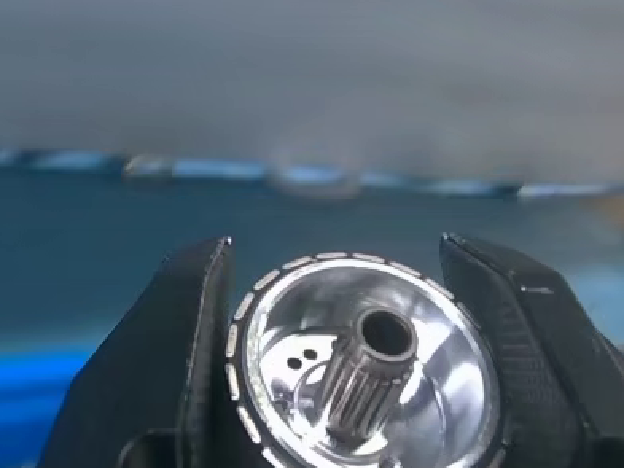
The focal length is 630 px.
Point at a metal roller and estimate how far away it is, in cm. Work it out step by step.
Position in the image: (363, 424)
Endpoints: (226, 404), (500, 404)
Size in the image = 500 - 226 = 274 px
True size ≈ 3.3 cm
Depth = focal length × true size / size in the image = 630 × 3.3 / 274 = 7.6 cm
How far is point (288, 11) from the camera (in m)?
0.535
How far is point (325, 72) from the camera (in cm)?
56.8
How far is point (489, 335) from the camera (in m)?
0.084
